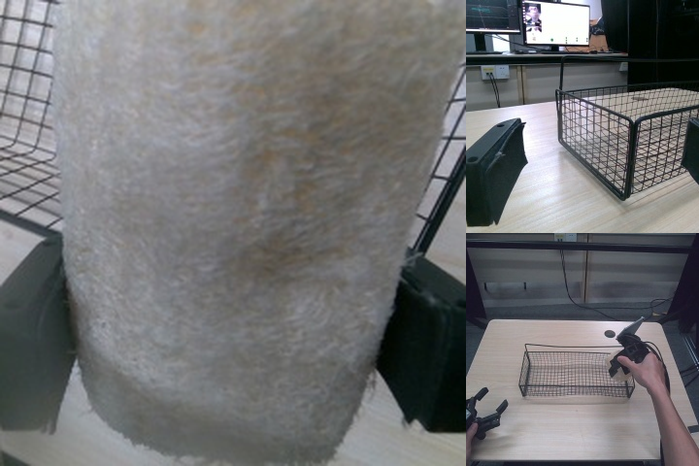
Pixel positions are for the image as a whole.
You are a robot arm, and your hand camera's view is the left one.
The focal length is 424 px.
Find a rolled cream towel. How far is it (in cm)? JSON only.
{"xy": [233, 224], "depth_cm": 5.6}
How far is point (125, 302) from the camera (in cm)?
6.6
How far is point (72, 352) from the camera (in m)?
0.085
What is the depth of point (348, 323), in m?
0.065
